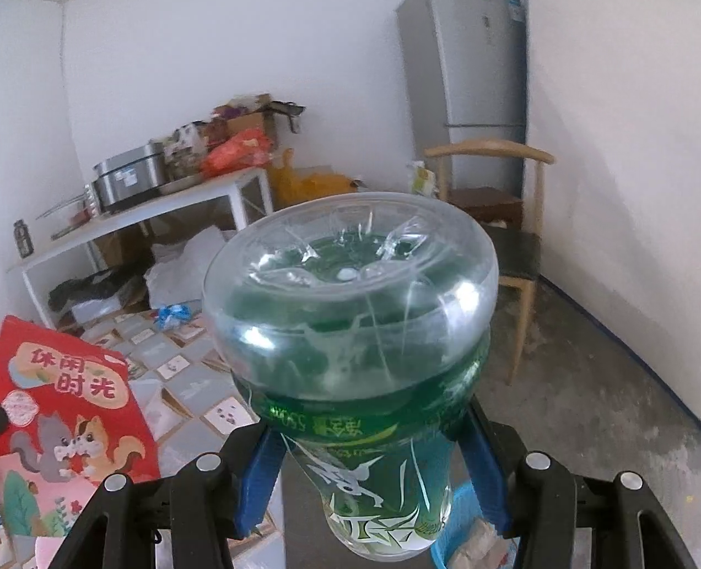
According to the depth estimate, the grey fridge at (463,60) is 141.3 centimetres from the camera.
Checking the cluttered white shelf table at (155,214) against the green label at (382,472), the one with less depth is the green label.
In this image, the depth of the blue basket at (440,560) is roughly 39.3 centimetres.
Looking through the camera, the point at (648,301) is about 85.5 centimetres away.
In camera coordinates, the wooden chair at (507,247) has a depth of 95.2 centimetres.
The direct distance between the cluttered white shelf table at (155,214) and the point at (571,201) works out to 163.3 centimetres.
